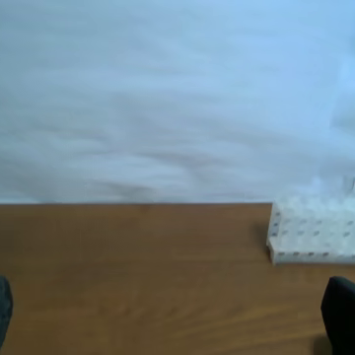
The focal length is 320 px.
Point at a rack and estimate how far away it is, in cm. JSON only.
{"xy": [337, 229], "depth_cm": 45.9}
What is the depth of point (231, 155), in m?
0.606
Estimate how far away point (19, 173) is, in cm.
62.7
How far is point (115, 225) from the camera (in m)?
0.583
